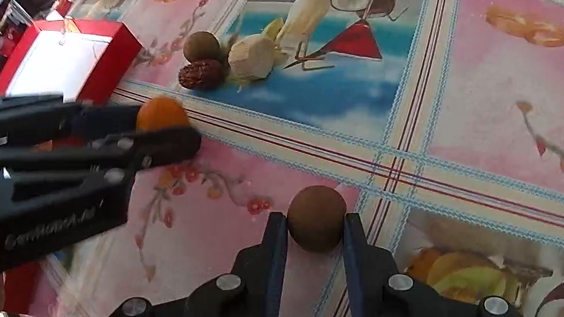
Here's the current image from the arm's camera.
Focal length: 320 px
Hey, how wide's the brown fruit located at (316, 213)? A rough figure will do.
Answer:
approximately 22 millimetres
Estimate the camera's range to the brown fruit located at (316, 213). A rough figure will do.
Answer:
approximately 116 millimetres
